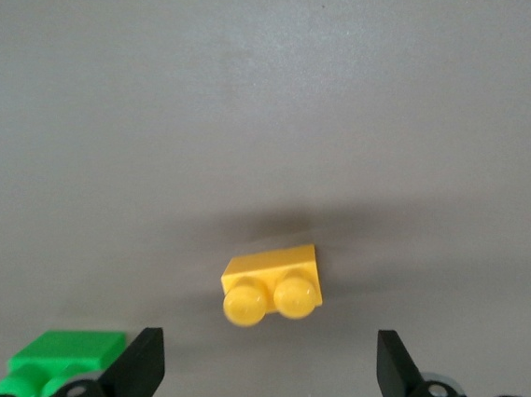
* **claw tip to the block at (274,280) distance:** 64 mm
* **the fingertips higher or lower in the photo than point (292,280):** lower
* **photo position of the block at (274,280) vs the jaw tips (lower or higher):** higher
